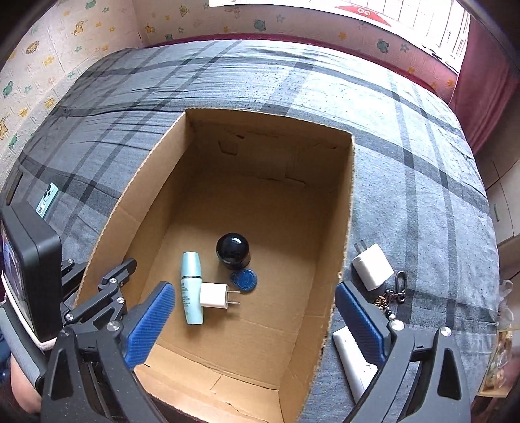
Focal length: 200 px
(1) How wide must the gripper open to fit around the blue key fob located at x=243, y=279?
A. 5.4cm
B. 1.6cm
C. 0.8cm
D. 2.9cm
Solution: D
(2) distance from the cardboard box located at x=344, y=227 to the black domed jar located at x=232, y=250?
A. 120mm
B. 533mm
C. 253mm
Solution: A
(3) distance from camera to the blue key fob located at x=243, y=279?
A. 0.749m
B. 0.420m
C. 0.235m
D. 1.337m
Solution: C
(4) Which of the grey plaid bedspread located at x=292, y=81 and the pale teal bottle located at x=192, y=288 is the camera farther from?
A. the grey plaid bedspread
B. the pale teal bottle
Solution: A
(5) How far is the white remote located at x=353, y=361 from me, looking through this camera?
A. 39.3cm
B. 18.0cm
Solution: B
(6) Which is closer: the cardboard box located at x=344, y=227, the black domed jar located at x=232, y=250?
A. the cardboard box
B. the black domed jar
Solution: A
